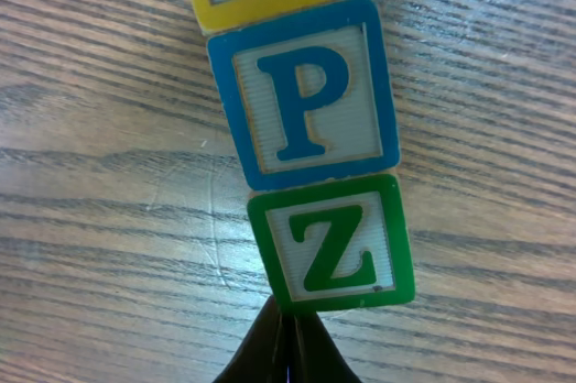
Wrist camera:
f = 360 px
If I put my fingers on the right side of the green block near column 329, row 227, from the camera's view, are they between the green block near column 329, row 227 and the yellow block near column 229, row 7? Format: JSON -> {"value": "no"}
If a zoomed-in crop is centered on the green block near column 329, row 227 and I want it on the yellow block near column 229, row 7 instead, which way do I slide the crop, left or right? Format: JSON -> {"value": "left"}
